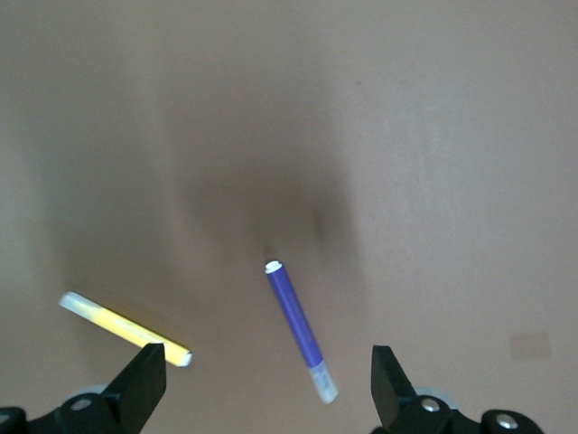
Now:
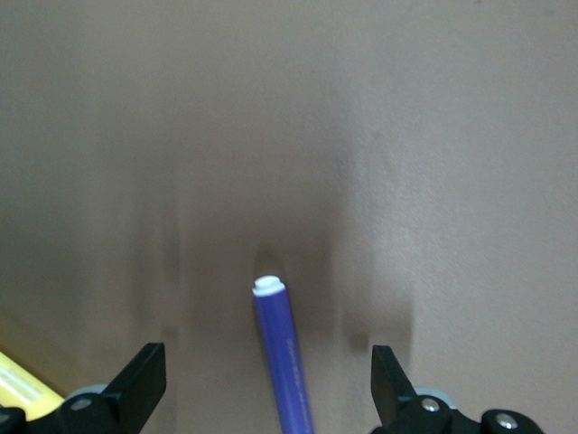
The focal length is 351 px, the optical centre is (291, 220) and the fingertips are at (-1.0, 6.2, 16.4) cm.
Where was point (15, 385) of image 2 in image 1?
[136, 333]
